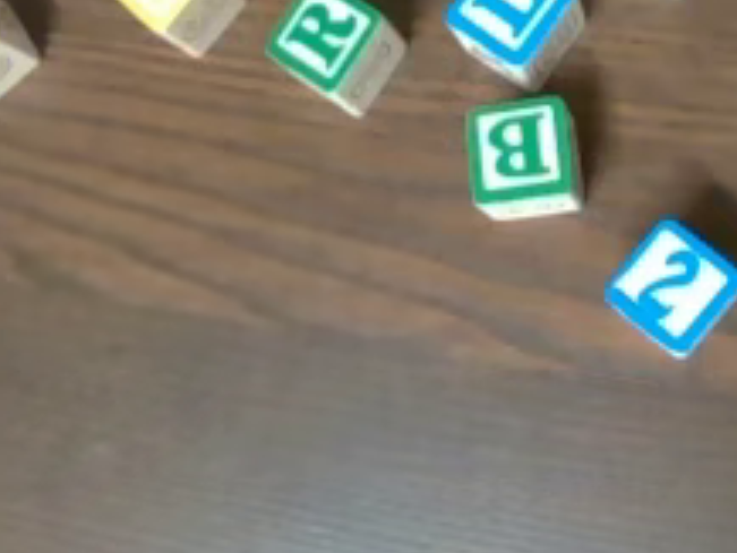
Give the depth of the surface at (613, 500) relative to the camera. Report lengths in centimetres. ~33.9 cm
How far is the surface at (256, 1) from where the picture was taken (centimetres)? ~39.4 cm
Compute the depth of the surface at (106, 408) in camera coordinates. Report lengths in centimetres. ~39.5 cm
Compute the depth of the surface at (28, 15) in camera coordinates. Report lengths in centimetres. ~42.2 cm
Tell me how far into the scene the surface at (242, 184) sits, measured from the camera. Report lengths in centimetres. ~38.8 cm
How far is the surface at (39, 534) from me, looking through this camera (centimetres)? ~39.8 cm
